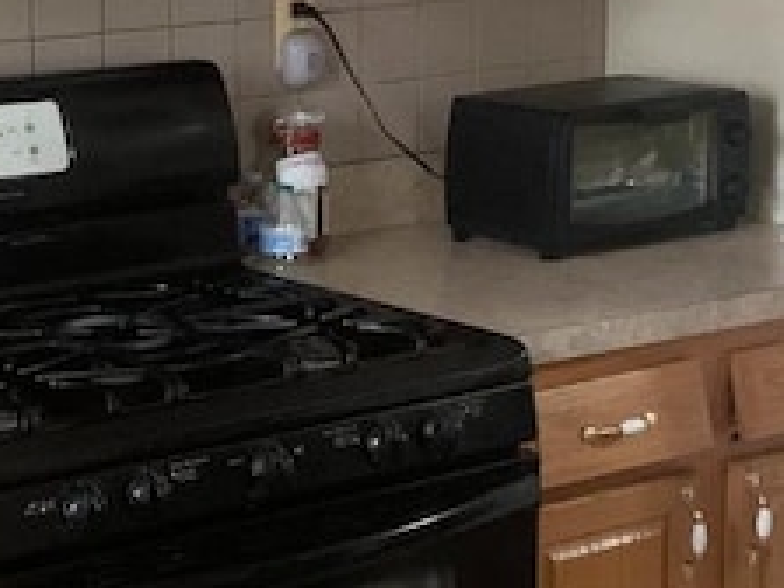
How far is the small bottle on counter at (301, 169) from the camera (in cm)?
305.1
